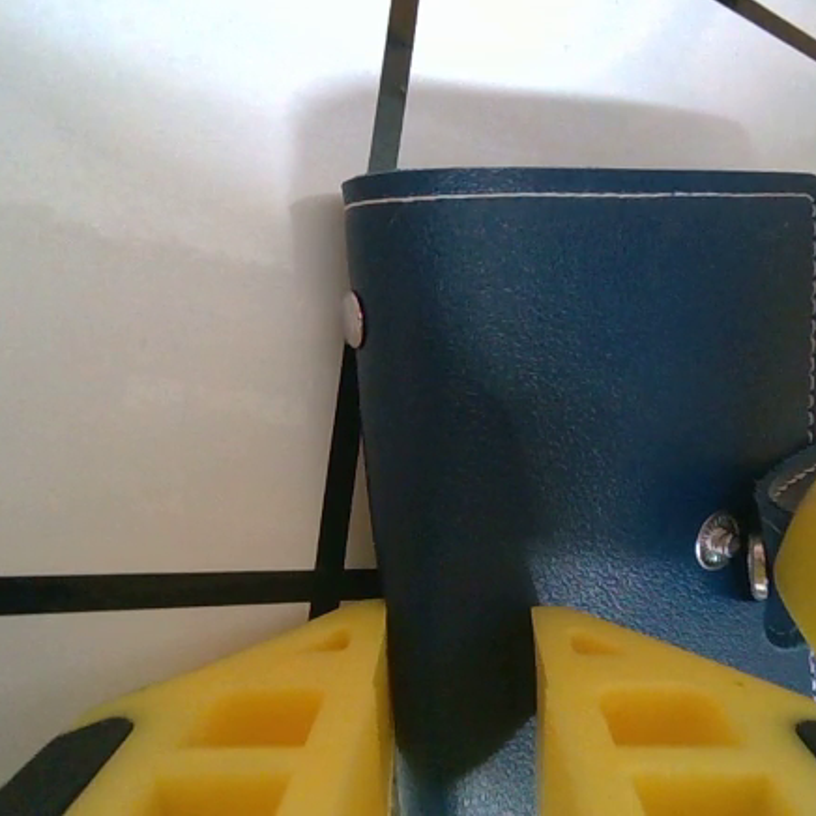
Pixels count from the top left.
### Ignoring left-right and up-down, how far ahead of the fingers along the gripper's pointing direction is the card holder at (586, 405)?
0.4 inches.

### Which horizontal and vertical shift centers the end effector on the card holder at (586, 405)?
Right: 0.6 inches, up: 1.1 inches.

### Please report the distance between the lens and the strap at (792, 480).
4.0 inches.

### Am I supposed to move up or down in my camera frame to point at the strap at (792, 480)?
Up.

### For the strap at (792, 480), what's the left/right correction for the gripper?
Right: 1.8 inches.

